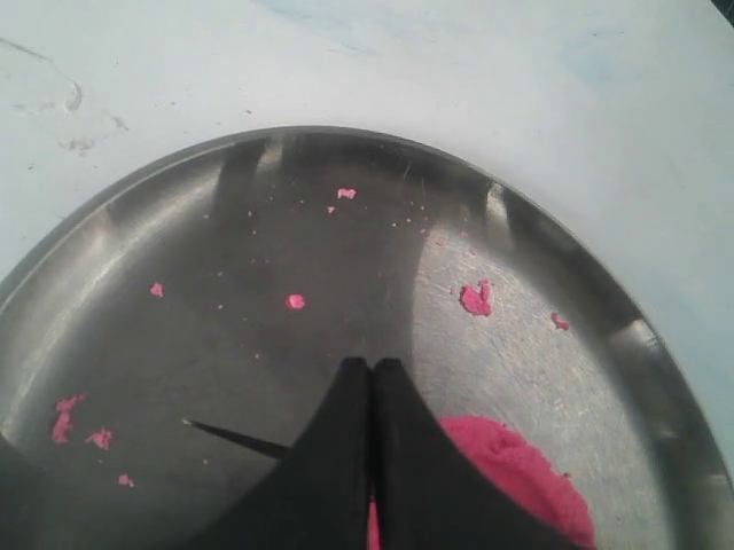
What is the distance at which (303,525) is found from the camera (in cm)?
6.3

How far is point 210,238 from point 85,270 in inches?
1.51

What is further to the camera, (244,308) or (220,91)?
(220,91)

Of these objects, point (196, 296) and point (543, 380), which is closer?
point (196, 296)

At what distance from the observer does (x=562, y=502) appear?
15.1 centimetres

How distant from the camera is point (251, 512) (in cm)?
6.5

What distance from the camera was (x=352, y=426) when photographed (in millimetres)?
87

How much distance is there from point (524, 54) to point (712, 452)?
0.232 m

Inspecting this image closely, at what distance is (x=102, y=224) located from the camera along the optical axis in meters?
0.156

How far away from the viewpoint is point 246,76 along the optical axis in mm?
222

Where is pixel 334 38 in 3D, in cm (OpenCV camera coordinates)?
(-1.4, -9.7, 26.1)

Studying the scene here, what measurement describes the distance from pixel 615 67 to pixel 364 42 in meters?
0.214

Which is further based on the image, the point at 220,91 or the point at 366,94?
the point at 366,94

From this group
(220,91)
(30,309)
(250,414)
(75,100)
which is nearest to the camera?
(30,309)

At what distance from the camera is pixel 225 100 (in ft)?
0.692

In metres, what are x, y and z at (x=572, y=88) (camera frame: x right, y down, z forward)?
(0.127, -0.098, 0.348)

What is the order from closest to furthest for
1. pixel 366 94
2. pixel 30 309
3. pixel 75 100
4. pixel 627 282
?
pixel 30 309 → pixel 75 100 → pixel 366 94 → pixel 627 282

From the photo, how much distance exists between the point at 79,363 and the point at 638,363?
0.683 ft

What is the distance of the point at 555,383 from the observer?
22.0 centimetres

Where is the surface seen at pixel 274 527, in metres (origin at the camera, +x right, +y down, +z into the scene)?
(-0.010, 0.030, 0.062)

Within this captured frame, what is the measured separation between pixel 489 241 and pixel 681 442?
4.29 inches

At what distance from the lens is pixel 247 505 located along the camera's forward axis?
67 millimetres

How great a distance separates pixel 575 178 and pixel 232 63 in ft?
0.605
